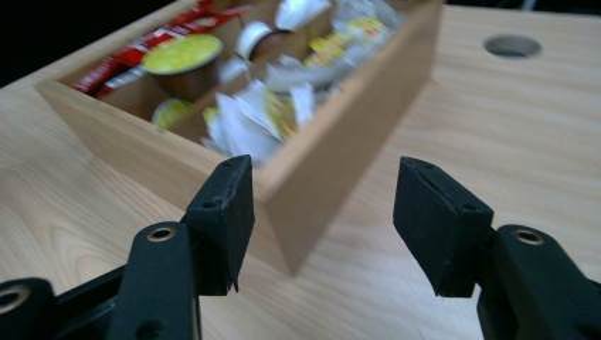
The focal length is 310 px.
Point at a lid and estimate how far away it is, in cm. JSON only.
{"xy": [189, 53], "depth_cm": 20.1}
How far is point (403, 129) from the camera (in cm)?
24.6
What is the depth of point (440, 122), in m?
0.245
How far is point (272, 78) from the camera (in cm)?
18.2
